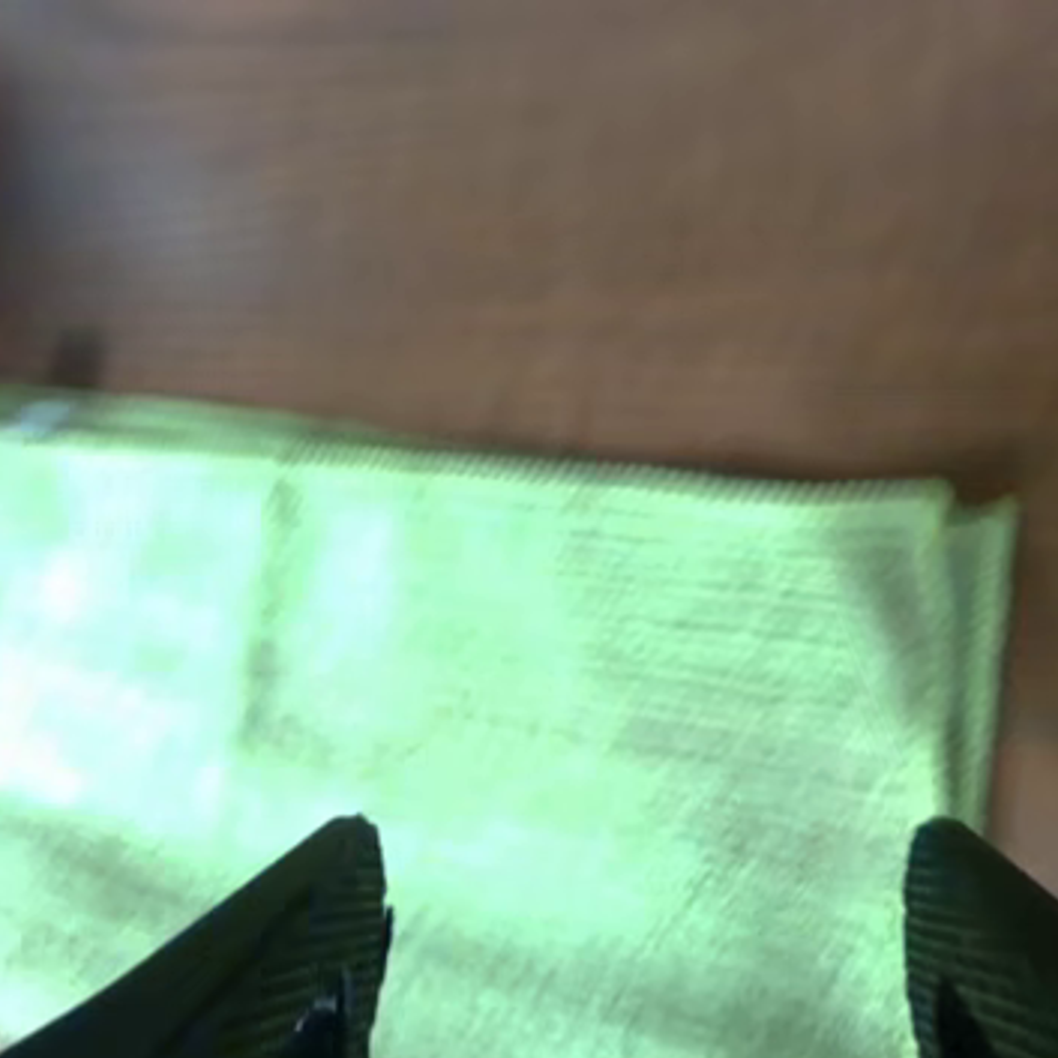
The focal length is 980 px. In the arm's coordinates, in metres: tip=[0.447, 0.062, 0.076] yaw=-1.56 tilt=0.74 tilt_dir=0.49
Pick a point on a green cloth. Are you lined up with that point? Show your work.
Green cloth: at (220, 627)
Where the gripper would land if it went straight down: (813, 834)
Gap right in the image ~ -0.139 m
Gap up in the image ~ 0.040 m
Image right, in the arm's axes = (cos(yaw), sin(yaw)) = (cos(-1.56), sin(-1.56)) = (0.011, -1.000)
Image up, in the arm's axes = (-sin(yaw), cos(yaw)) = (1.000, 0.011)
Move = gap right * image right + gap up * image up = -0.139 * (0.011, -1.000) + 0.040 * (1.000, 0.011) = (0.038, 0.139) m
Target = tip + move = (0.447, 0.062) + (0.038, 0.139) = (0.485, 0.201) m
Length of the move = sqrt(0.038**2 + 0.139**2) = 0.144 m
Lined up (within 0.02 m)? 0.144 >= 0.02, so no
